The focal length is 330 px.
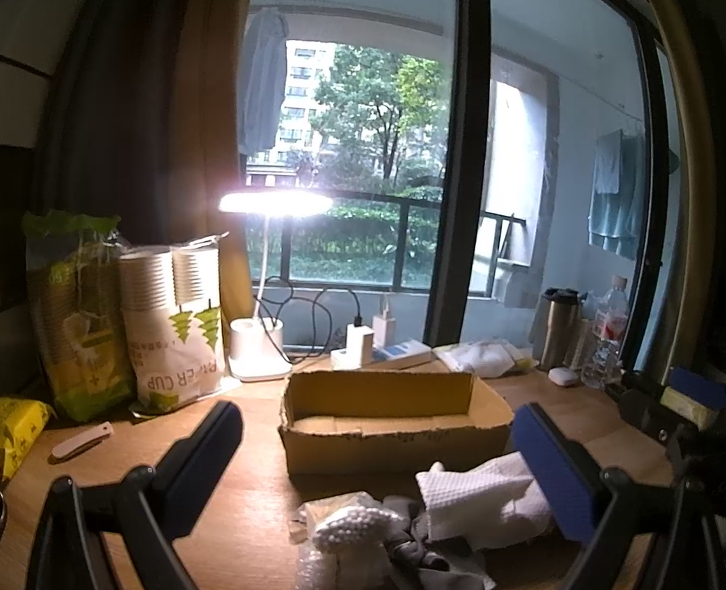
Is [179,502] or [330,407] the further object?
[330,407]

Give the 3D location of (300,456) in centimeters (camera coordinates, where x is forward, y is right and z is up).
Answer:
(29.4, -6.4, -16.0)

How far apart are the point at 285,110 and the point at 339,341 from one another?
52.8 centimetres

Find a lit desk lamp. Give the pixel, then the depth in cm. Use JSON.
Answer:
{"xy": [260, 353], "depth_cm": 52.1}

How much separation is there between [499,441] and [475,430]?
0.047 m

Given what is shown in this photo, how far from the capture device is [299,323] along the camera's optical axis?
27.32 inches

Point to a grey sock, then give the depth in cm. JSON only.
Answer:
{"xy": [431, 561], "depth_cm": 17.9}

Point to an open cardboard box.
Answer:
(393, 428)

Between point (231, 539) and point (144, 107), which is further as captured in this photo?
point (144, 107)

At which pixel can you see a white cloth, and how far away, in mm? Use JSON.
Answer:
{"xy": [484, 503], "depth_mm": 214}

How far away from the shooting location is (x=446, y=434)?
0.304 m

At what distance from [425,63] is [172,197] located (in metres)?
0.625

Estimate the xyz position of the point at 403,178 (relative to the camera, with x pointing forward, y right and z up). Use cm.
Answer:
(70.4, 8.9, 26.5)

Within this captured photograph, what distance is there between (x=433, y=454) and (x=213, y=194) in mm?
485

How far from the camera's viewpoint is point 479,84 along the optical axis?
0.603 metres

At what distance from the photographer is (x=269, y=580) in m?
0.176

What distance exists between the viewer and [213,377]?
0.425m

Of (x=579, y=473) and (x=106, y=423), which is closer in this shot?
(x=579, y=473)

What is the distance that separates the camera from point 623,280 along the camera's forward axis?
47.5 cm

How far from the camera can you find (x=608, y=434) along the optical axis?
368mm

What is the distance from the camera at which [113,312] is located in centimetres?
32.3
